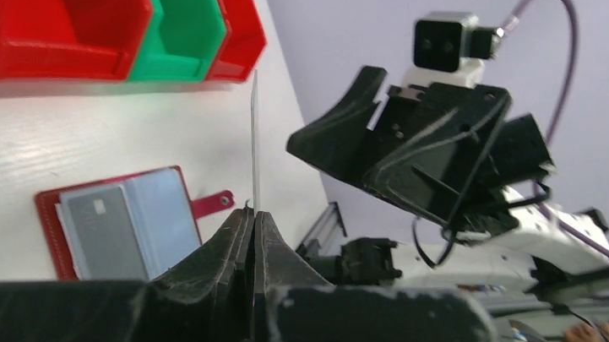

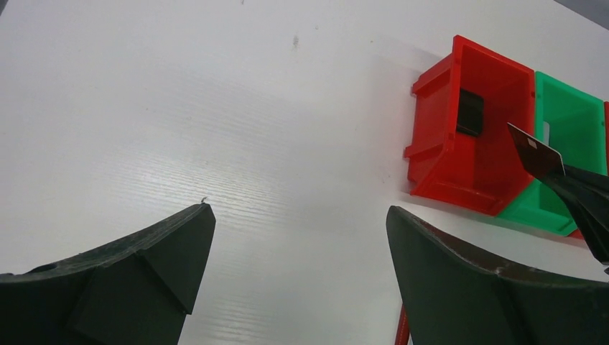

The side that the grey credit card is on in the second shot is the right.
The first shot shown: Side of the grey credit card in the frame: left.
